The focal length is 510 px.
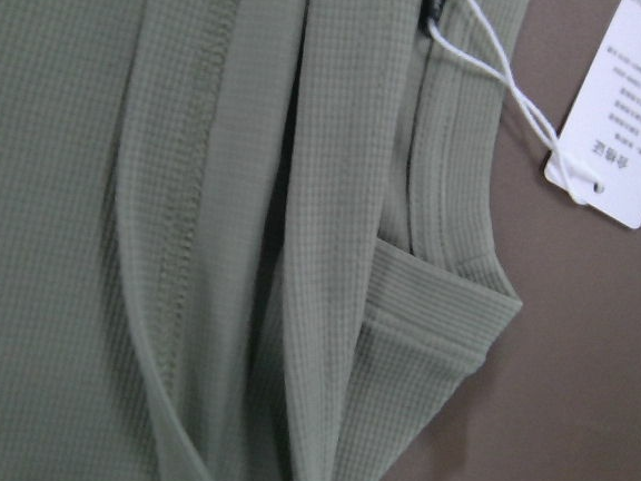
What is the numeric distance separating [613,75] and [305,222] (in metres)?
0.11

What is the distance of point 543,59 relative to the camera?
0.16m

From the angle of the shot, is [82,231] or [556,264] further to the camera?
[556,264]

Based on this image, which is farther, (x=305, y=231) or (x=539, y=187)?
(x=539, y=187)

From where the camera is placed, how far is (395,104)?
0.15m

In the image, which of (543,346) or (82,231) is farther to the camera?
(543,346)

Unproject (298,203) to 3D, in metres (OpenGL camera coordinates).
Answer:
(-0.006, 0.010, -0.138)

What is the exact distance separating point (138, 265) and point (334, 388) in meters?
0.06

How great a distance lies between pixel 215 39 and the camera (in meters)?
0.14

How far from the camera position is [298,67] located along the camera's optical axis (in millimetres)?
139

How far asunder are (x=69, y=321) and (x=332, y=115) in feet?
0.30

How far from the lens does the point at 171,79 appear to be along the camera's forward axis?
13.6cm

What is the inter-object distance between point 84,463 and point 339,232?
0.311ft

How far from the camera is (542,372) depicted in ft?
0.56

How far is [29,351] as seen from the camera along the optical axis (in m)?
0.14

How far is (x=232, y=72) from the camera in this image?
13.8 centimetres

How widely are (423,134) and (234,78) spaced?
56 mm

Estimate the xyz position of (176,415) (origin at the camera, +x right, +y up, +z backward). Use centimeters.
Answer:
(-4.0, -4.9, -14.1)

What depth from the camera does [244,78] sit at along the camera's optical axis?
5.43 inches

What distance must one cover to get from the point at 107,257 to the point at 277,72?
2.66 inches

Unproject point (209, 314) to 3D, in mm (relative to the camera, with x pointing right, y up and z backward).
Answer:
(-30, -20, -140)
